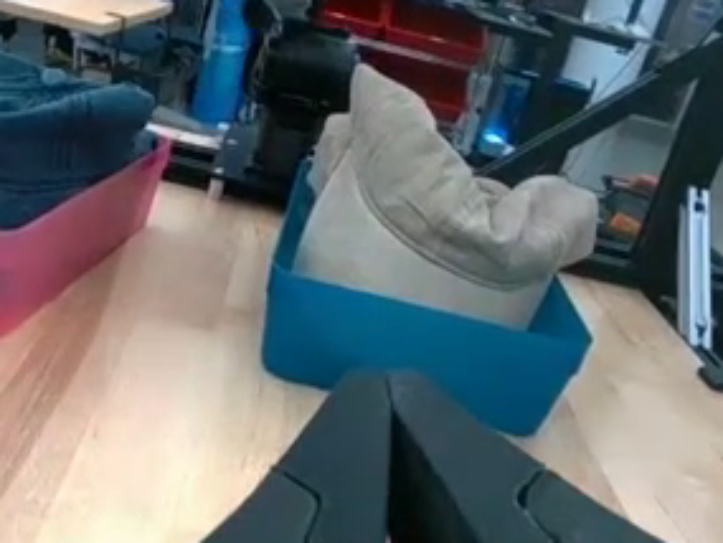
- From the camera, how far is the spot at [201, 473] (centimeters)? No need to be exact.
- 38 centimeters
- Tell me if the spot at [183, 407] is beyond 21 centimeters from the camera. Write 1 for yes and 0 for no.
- 1
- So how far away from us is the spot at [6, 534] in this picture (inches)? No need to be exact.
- 12 inches
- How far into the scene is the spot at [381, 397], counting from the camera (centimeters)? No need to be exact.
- 10 centimeters
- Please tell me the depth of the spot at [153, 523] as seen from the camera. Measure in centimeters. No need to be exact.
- 34 centimeters
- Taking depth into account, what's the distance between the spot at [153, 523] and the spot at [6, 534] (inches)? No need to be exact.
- 2 inches
